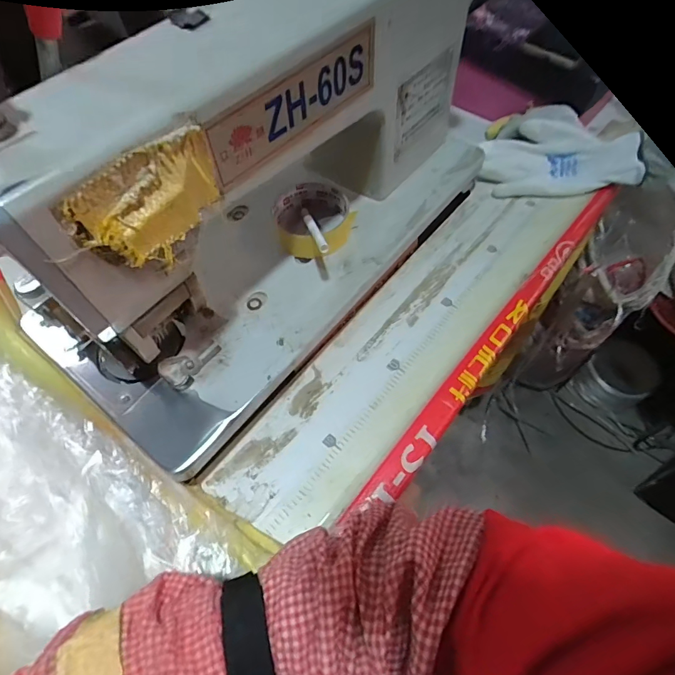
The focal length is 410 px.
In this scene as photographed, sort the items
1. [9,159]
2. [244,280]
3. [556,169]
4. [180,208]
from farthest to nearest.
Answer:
[556,169], [244,280], [180,208], [9,159]

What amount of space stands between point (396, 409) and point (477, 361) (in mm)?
100

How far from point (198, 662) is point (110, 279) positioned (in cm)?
20.9

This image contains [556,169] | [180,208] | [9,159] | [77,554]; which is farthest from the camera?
[556,169]

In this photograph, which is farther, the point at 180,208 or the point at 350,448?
the point at 350,448

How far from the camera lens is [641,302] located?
26.70 inches

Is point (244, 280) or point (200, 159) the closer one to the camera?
point (200, 159)

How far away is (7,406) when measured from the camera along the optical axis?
1.185ft

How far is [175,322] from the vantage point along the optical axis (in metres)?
0.39

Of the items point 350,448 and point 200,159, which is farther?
point 350,448

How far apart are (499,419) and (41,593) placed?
1.12 metres

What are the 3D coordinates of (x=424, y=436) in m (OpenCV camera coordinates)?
(0.080, 0.091, 0.378)

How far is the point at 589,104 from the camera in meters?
0.53

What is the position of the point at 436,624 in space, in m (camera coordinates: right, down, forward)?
(0.044, 0.129, 0.186)

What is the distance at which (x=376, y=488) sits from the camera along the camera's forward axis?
356 mm

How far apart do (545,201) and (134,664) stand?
0.58 meters

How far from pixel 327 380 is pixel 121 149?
0.870ft

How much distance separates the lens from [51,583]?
0.928 feet

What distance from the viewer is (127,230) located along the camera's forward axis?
22.8 centimetres

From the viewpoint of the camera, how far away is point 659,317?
33.17 inches

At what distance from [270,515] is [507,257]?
1.257 ft

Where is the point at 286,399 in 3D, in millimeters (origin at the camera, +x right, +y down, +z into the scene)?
(-50, 61, 403)

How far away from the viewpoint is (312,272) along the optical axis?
16.38 inches
